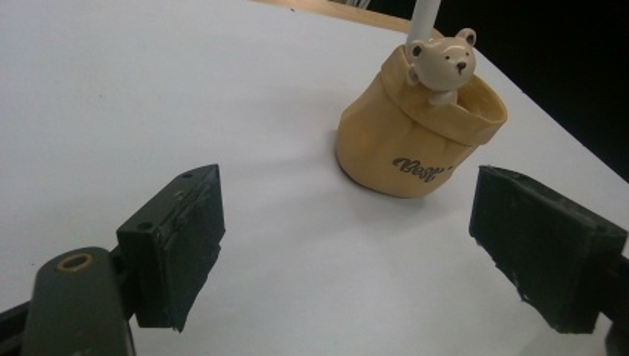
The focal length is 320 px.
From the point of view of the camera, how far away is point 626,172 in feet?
2.908

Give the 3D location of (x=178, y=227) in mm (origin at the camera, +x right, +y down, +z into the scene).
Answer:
(-29, 11, 70)

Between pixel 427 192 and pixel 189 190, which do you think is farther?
pixel 427 192

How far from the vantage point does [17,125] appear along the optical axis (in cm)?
14.4

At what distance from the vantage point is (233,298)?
13.4cm

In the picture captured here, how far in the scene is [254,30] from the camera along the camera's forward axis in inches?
11.67

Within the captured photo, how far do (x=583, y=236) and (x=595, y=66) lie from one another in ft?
3.850

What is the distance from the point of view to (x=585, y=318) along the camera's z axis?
69 mm

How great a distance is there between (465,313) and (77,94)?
0.797ft

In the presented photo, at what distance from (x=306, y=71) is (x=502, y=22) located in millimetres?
1100

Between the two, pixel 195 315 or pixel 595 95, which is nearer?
pixel 195 315

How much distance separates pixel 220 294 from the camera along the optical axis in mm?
133

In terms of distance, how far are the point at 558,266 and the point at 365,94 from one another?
15.5 centimetres

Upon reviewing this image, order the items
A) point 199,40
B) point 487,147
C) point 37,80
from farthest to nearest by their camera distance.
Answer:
point 487,147 → point 199,40 → point 37,80

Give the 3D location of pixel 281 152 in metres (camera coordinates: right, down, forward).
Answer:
(-0.020, -0.016, 0.205)

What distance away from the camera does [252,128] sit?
20.8 centimetres

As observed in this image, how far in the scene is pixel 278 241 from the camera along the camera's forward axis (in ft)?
0.528
